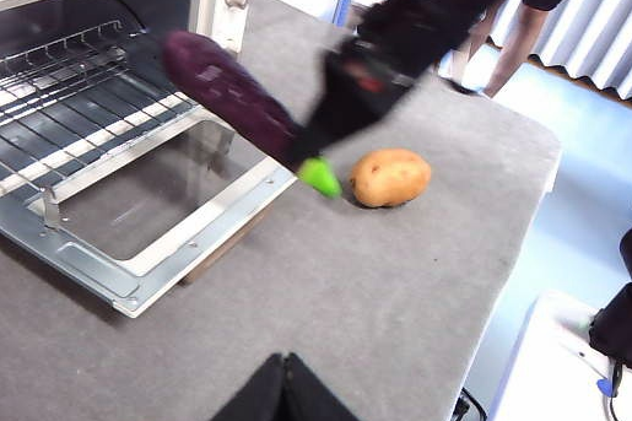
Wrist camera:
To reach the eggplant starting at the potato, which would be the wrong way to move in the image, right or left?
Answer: right
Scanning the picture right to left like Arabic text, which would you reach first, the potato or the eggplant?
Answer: the potato
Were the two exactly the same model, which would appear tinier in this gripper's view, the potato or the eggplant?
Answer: the potato
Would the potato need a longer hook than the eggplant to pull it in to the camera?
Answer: yes
